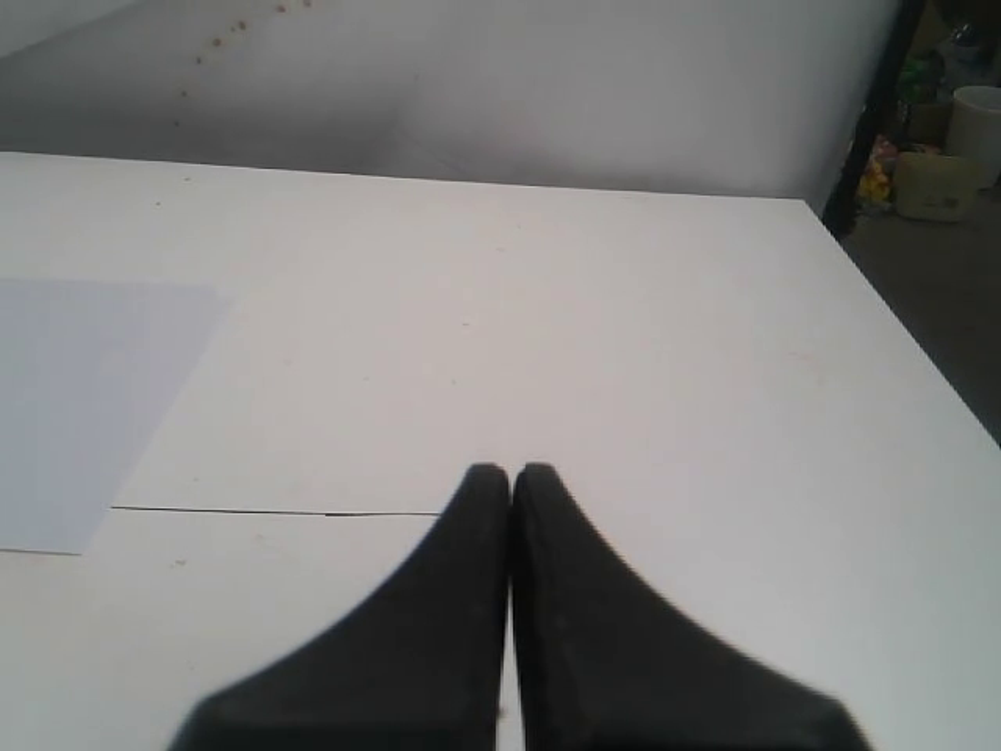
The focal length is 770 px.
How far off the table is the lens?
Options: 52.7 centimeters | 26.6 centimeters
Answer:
26.6 centimeters
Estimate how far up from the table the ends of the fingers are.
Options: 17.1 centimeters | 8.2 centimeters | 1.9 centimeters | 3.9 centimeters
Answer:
17.1 centimeters
